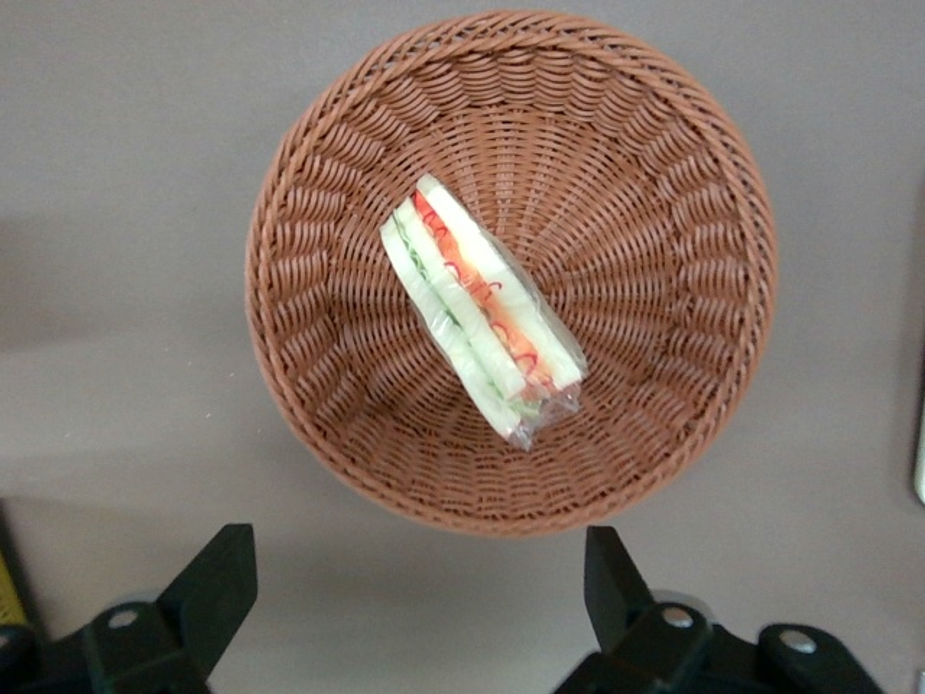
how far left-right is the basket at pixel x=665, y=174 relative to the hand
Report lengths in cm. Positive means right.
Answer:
+12.7
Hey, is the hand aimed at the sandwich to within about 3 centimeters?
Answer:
no
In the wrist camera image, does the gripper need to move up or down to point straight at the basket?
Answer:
up
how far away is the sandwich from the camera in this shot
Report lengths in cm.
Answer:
27.0
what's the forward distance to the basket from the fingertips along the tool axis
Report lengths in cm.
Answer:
17.9
